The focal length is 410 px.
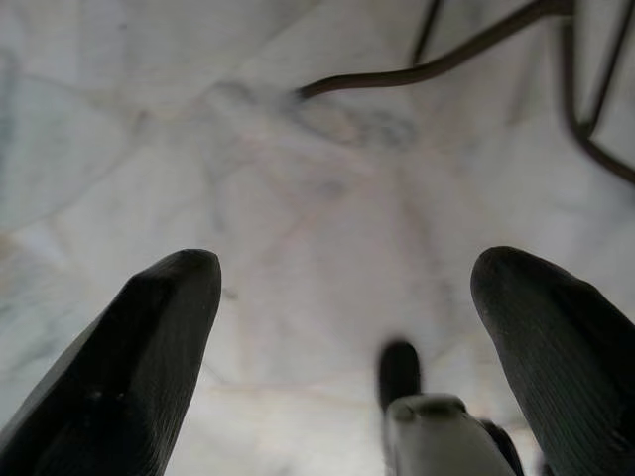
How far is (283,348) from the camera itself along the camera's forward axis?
2.218 ft

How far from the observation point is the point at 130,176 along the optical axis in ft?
2.600

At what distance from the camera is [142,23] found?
0.818 metres

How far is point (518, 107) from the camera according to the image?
747 millimetres

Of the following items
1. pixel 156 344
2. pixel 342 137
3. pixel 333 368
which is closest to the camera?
pixel 156 344

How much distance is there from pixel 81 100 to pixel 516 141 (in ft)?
2.800

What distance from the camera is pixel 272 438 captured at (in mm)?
658

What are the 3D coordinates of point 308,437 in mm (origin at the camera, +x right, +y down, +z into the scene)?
(-21, 322, 652)

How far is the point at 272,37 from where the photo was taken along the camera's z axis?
796mm

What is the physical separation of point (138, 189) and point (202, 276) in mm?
780

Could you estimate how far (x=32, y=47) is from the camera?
0.844 metres

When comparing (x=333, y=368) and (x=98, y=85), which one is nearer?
(x=333, y=368)

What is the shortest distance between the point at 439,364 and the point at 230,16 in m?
0.758

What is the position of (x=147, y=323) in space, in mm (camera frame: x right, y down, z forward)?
(-27, 14, 64)

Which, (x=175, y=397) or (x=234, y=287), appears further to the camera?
(x=234, y=287)

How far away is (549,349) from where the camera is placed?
0.072 m

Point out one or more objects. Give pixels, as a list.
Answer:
- pale floor [299,198]

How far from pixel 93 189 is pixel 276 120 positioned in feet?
1.269
